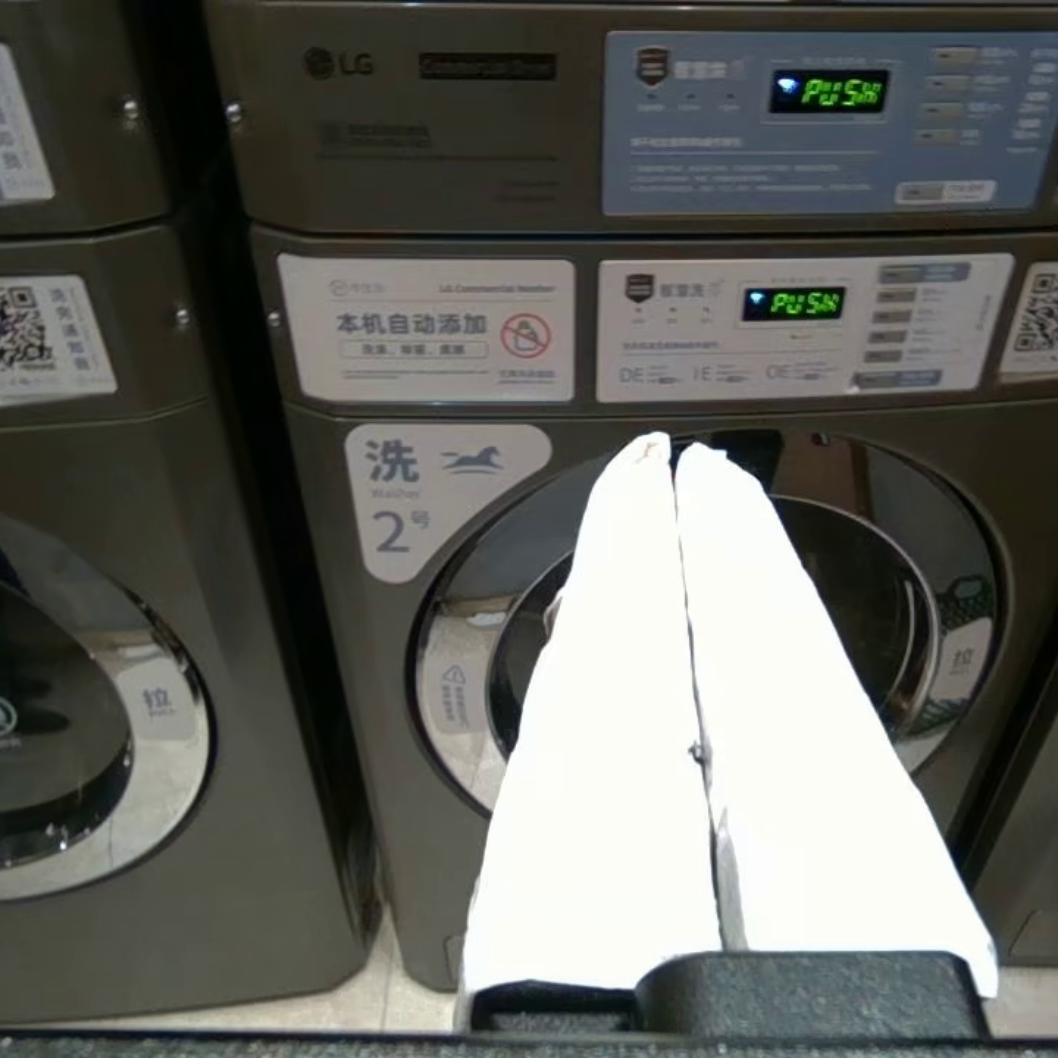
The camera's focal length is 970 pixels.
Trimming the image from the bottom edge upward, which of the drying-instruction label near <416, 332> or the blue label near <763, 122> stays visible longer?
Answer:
the blue label
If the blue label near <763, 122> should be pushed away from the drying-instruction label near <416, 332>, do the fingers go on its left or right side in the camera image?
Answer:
left
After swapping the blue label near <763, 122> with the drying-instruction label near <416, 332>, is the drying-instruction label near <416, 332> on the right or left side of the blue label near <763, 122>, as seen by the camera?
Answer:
right
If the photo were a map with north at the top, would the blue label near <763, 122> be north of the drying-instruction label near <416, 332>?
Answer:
yes
